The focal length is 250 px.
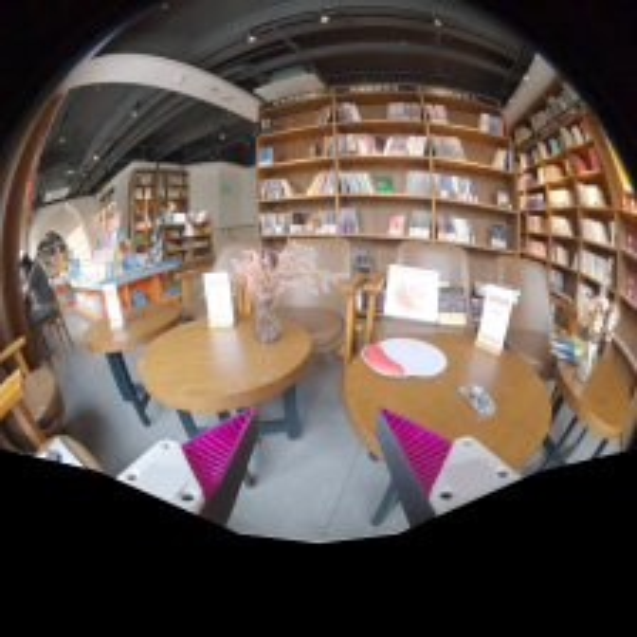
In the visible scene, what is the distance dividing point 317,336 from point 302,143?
7.466 feet

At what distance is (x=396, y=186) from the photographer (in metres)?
2.174

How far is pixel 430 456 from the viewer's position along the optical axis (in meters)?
0.093

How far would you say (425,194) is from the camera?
1901 mm

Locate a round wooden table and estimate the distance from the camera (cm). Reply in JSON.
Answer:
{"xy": [490, 427], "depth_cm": 39.4}

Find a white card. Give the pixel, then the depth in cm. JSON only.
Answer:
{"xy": [220, 297], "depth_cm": 92.2}

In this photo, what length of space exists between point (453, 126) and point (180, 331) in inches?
102.88

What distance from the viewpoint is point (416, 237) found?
206.1 cm

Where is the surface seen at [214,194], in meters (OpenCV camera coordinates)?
(-2.830, -3.342, 5.759)

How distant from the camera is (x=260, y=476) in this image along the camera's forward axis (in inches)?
33.50

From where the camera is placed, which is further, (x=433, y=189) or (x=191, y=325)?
(x=433, y=189)

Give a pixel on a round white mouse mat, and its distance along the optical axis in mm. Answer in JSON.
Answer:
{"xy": [416, 356], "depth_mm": 703}

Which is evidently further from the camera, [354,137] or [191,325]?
[354,137]

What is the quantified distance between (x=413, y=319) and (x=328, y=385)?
0.642m

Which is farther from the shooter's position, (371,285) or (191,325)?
(371,285)

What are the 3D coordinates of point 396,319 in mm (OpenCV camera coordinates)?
(408, 12, 1263)

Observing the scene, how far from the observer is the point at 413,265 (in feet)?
4.445

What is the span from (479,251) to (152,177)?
6.481m

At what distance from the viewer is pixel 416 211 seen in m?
1.999

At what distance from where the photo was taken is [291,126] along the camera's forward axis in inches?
83.63
